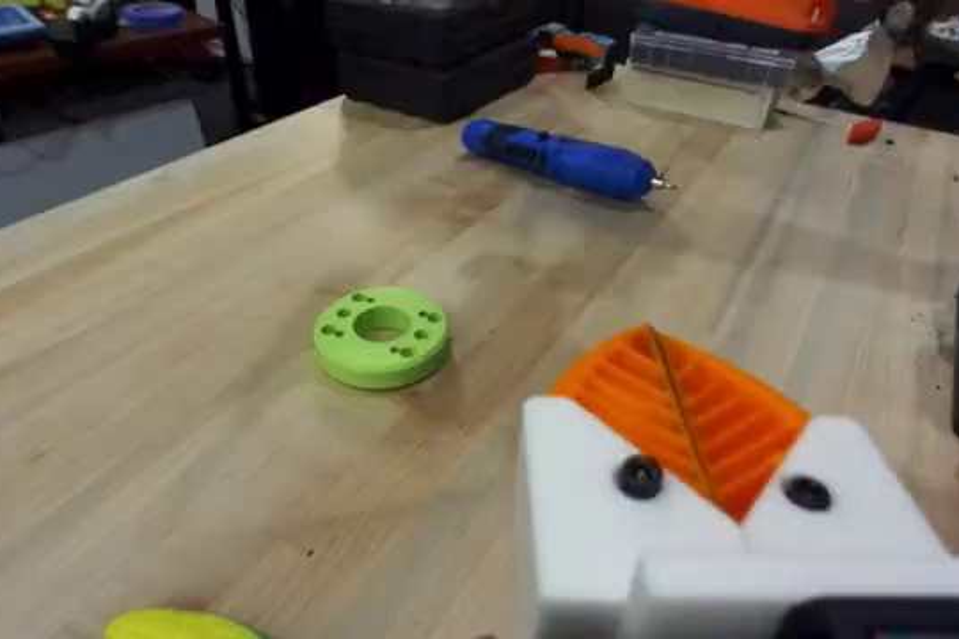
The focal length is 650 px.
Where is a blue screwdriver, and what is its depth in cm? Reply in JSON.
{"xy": [563, 158], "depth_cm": 62.6}
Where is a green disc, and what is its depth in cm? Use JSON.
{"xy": [382, 334], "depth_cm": 44.9}
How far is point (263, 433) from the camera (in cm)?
37.8
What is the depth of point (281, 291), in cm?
48.9
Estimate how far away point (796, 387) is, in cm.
43.1
